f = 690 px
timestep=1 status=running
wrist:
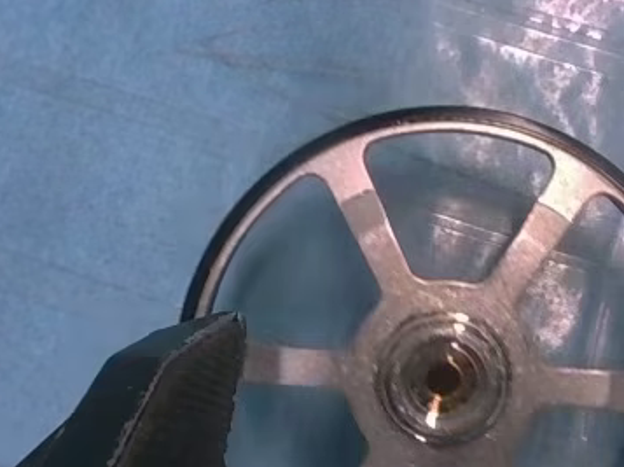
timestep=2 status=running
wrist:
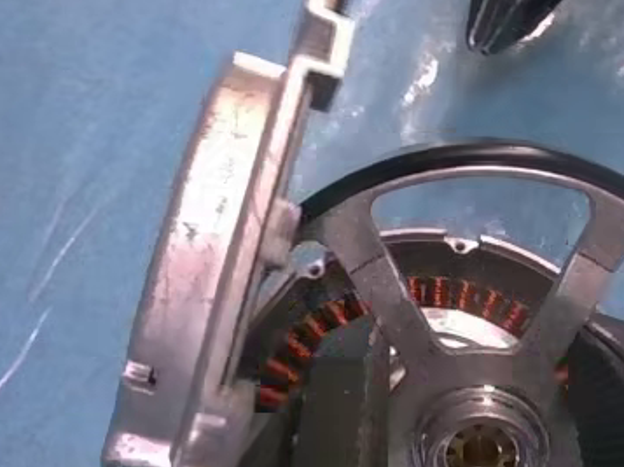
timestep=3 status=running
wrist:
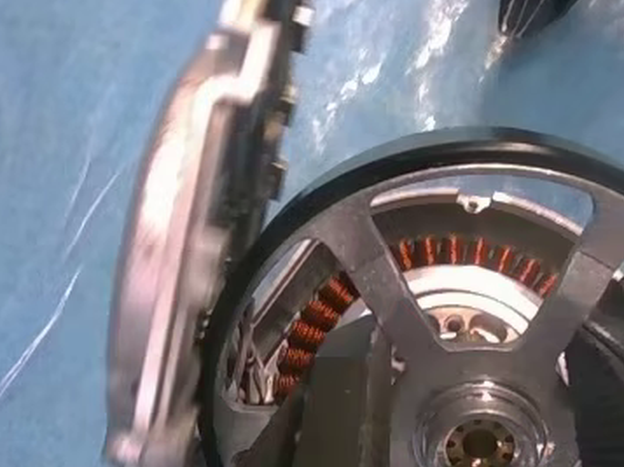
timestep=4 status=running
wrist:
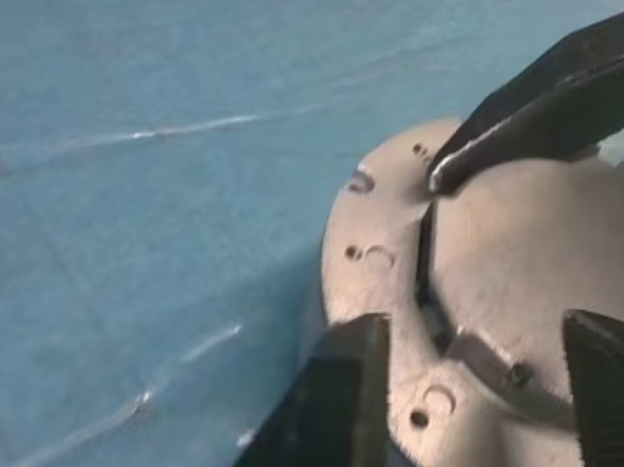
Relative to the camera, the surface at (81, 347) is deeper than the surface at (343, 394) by 2.6 in.
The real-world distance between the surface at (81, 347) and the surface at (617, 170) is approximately 4.6 in.
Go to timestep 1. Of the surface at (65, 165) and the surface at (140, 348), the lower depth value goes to the surface at (140, 348).
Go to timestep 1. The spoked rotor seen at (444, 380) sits 3.8 in from the camera.
